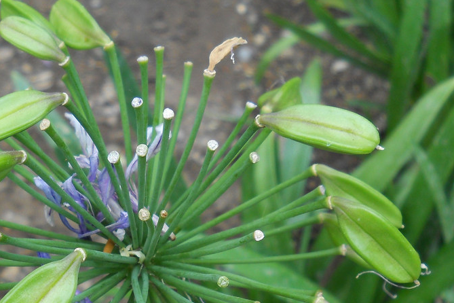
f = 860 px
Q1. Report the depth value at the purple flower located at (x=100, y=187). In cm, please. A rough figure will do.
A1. 27cm

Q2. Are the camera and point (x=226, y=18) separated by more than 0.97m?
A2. Nope

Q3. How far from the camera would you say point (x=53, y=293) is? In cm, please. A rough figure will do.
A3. 23cm

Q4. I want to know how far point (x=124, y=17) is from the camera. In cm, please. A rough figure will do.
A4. 55cm

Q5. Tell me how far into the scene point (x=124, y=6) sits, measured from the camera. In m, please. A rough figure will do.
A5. 0.55m

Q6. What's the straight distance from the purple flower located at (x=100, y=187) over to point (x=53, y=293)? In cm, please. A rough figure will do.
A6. 5cm

